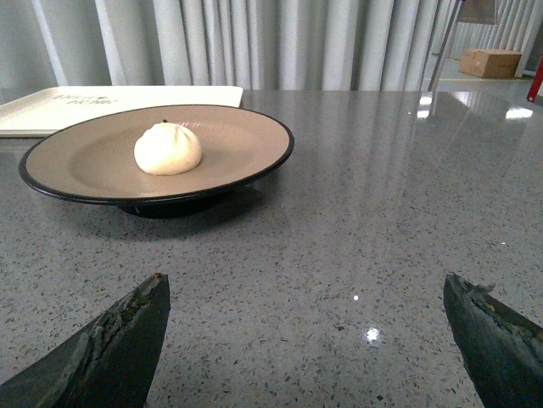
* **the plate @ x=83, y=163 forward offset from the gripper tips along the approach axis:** 0.204 m
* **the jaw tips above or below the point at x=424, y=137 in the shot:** below
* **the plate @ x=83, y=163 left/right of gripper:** left
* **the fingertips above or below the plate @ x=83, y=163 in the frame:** below
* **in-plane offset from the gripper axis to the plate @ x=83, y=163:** left: 0.177 m and down: 0.046 m
